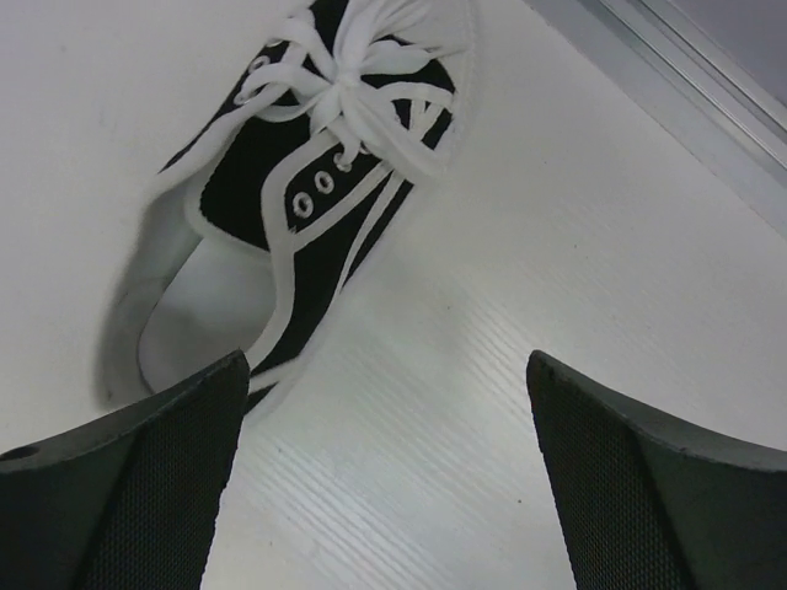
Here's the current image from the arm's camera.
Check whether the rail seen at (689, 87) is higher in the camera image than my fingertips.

yes

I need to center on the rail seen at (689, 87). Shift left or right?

right

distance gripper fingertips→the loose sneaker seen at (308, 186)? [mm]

approx. 71 mm

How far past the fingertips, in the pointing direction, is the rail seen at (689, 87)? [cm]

approx. 16.7 cm

